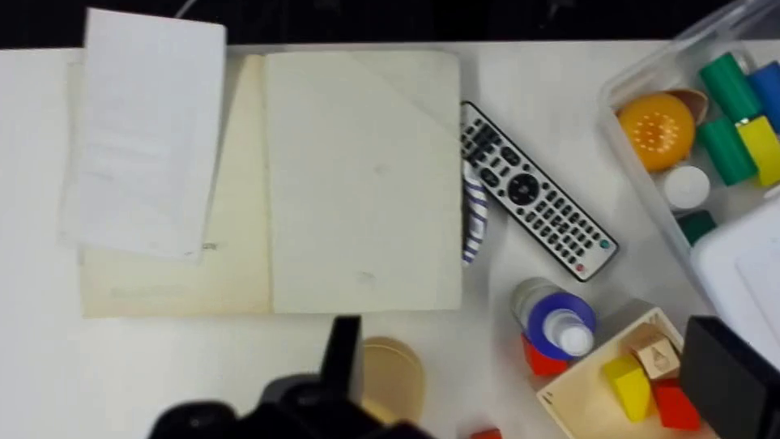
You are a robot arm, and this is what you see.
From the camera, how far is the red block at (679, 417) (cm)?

About 54.6 cm.

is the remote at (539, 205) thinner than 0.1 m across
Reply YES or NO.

YES.

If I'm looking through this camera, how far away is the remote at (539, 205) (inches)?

About 21.6 in.

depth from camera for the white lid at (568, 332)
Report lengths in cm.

About 39.6 cm.

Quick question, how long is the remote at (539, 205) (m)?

About 0.182 m.

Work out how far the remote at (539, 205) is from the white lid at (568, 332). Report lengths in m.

About 0.185 m.

